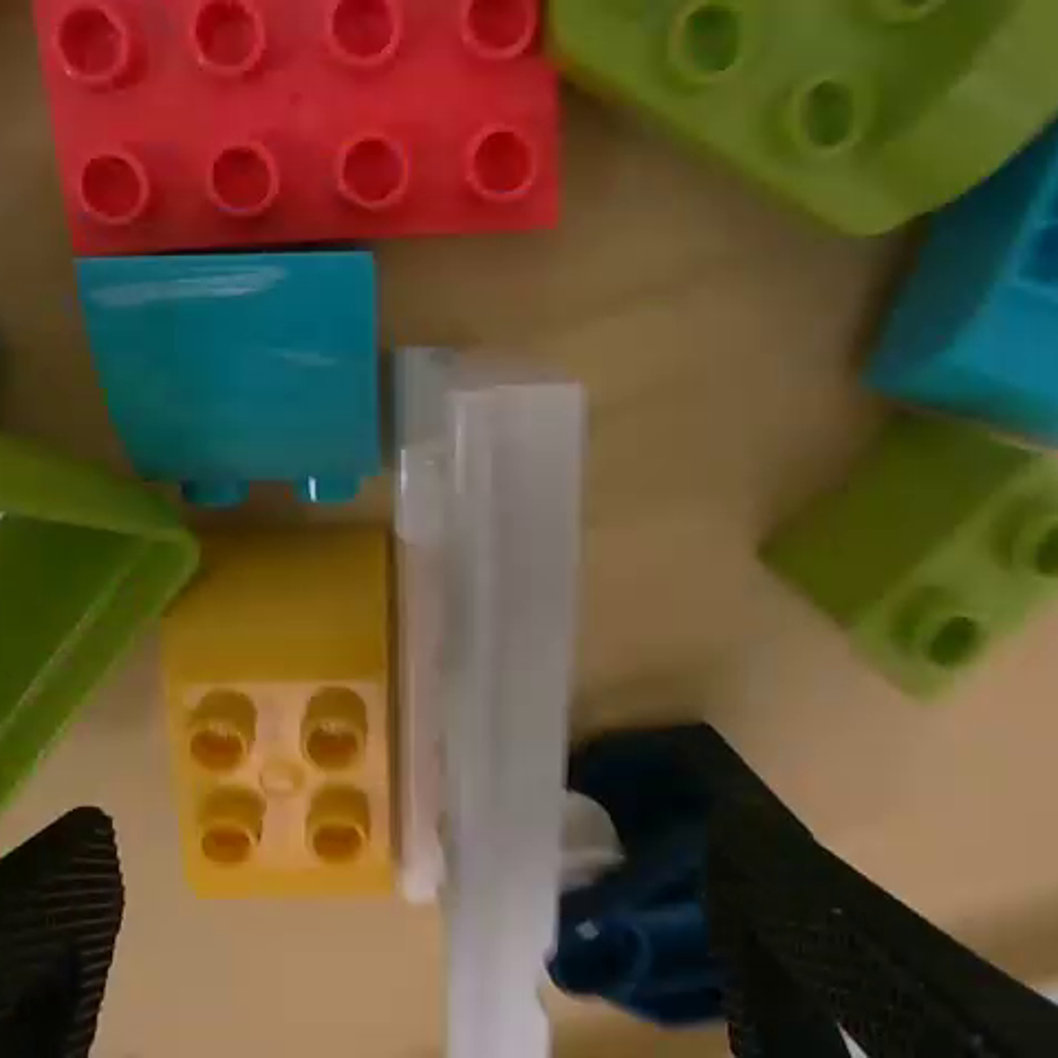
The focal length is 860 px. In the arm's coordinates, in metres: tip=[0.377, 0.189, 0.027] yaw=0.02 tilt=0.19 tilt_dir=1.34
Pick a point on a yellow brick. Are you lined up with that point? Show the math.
Yellow brick: at (281, 717)
Where the gripper would land: (403, 730)
Offset right in the picture: about -0.017 m
Offset up in the picture: about 0.002 m
Picture right, in the arm's axes = (cos(yaw), sin(yaw)) = (cos(0.02), sin(0.02)) = (1.000, 0.020)
Picture up, in the arm's axes = (-sin(yaw), cos(yaw)) = (-0.020, 1.000)
Move = offset right * picture right + offset up * picture up = -0.017 * (1.000, 0.020) + 0.002 * (-0.020, 1.000) = (-0.017, 0.002) m
Target = tip + move = (0.377, 0.189) + (-0.017, 0.002) = (0.360, 0.191) m
Length of the move = sqrt((-0.017)^2 + 0.002^2) = 0.017 m
Lined up (within 0.02 m)? 0.017 < 0.02, so yes
